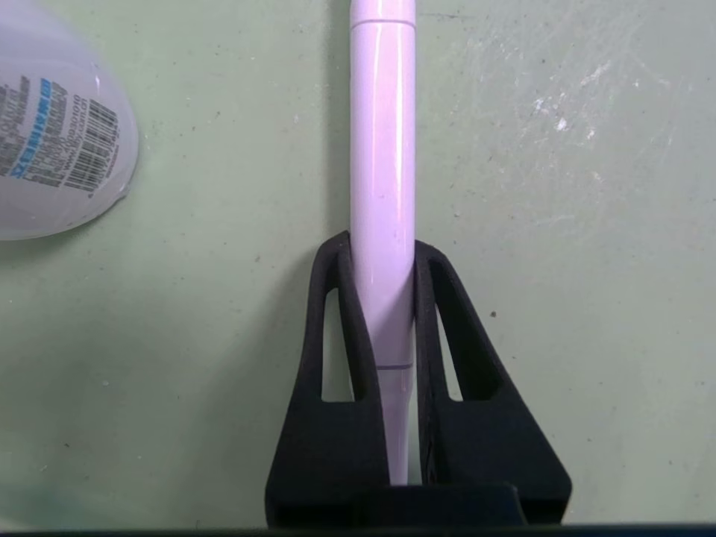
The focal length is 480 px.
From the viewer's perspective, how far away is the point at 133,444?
12.5 centimetres

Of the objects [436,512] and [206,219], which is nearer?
[436,512]

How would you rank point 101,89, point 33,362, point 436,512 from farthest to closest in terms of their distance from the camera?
point 33,362 → point 101,89 → point 436,512

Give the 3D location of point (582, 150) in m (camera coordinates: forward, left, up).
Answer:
(0.127, -0.059, 0.031)

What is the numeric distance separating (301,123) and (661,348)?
11.3cm

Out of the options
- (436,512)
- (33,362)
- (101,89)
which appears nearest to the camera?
(436,512)

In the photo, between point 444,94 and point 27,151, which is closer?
point 27,151

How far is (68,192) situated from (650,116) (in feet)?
0.467

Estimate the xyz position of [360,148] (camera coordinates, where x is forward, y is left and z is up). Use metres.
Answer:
(0.142, -0.001, 0.035)

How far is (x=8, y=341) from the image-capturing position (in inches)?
4.83

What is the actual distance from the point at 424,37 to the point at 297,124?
40 millimetres

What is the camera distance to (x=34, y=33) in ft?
0.259

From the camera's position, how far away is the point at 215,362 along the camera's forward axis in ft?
0.411

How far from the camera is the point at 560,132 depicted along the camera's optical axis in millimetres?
127

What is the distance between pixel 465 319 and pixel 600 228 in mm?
44

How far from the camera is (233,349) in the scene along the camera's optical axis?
126 mm

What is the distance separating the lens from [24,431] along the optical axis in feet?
0.405

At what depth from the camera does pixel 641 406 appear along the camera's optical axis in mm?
131

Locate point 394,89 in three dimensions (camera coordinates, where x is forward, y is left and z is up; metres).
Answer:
(0.140, -0.010, 0.052)

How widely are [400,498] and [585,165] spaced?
0.098 m

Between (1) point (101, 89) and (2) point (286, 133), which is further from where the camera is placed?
(2) point (286, 133)

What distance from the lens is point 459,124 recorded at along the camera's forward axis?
126 mm
